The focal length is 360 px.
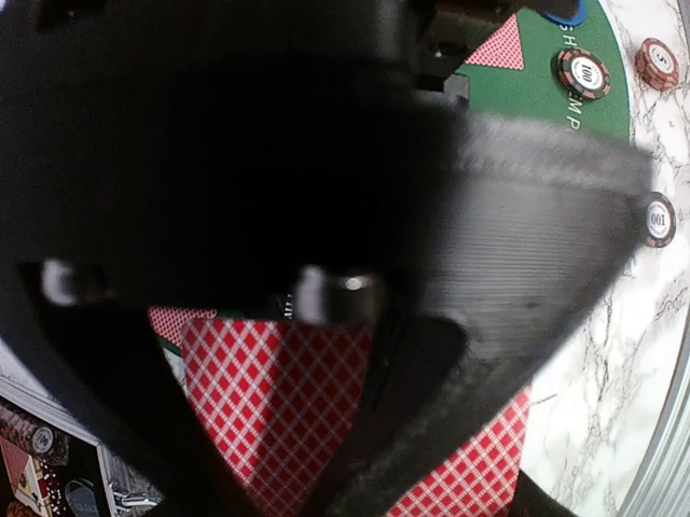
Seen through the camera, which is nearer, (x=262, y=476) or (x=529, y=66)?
(x=262, y=476)

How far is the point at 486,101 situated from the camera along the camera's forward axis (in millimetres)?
209

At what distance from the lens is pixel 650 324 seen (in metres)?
0.199

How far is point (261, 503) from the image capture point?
0.060 m

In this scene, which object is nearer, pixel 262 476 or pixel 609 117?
pixel 262 476

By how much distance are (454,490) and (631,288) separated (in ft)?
0.748

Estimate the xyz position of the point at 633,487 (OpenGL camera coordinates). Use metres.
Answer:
(0.232, -0.183, -0.198)

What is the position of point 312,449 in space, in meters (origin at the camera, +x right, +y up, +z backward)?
(-0.007, -0.033, -0.059)

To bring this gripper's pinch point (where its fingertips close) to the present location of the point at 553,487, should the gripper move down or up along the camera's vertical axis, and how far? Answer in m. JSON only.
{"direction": "down", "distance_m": 0.110}

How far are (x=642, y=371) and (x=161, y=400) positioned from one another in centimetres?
29.2

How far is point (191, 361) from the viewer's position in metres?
0.059

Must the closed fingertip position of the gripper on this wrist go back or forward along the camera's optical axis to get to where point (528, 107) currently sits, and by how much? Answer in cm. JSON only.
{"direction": "forward", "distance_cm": 11.3}

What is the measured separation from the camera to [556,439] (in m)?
0.206

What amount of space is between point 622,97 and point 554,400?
0.225 m

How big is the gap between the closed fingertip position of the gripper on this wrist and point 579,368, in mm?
190

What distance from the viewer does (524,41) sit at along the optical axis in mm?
205

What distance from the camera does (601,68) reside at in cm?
19.0

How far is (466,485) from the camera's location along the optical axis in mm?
57

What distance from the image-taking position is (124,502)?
20.9cm

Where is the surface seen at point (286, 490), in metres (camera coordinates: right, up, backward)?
(-0.013, -0.043, -0.060)

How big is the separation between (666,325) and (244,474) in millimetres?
289

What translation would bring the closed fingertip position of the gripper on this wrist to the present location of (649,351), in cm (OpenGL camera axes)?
(21.7, -0.9, -10.6)

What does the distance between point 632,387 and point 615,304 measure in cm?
6.7

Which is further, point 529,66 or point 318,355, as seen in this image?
point 529,66

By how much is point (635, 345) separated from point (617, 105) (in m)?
0.174
